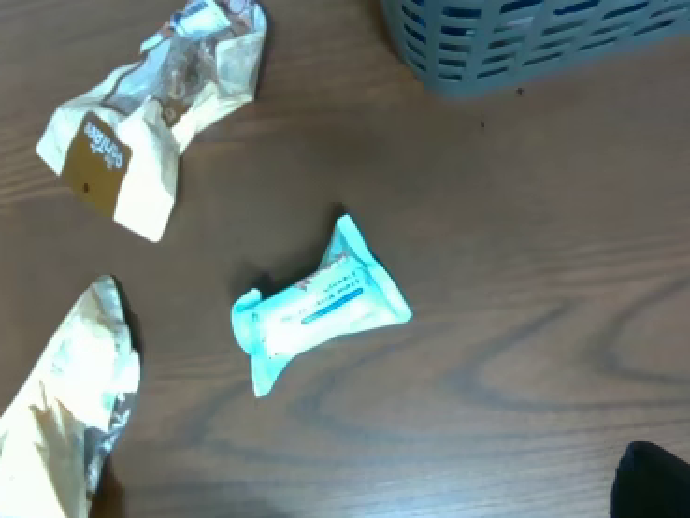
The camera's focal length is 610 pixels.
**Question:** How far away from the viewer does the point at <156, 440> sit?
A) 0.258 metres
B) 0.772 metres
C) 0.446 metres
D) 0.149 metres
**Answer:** C) 0.446 metres

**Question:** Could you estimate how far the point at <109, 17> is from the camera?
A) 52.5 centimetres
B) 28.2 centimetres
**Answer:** A) 52.5 centimetres

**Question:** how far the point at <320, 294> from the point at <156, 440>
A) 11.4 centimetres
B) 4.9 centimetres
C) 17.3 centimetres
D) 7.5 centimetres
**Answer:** C) 17.3 centimetres

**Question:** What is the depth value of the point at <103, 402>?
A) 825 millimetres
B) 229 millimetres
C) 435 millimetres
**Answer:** C) 435 millimetres

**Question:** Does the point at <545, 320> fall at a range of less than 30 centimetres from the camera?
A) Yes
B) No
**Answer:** B) No

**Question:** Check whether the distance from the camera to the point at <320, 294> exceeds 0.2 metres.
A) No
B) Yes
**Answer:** B) Yes

